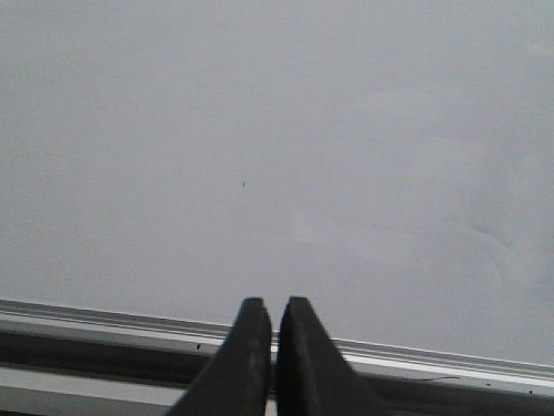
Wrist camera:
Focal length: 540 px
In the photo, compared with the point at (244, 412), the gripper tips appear higher.
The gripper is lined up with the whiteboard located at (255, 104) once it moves 0.8 centimeters left and 1.4 centimeters up.
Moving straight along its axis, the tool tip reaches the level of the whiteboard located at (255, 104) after 16.3 centimeters.
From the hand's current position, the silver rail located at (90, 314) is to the left.
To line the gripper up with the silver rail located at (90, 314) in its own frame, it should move 10.1 centimeters left and 10.3 centimeters down.
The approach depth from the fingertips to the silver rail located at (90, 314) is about 16.2 centimeters.
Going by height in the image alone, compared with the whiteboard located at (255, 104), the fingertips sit lower.
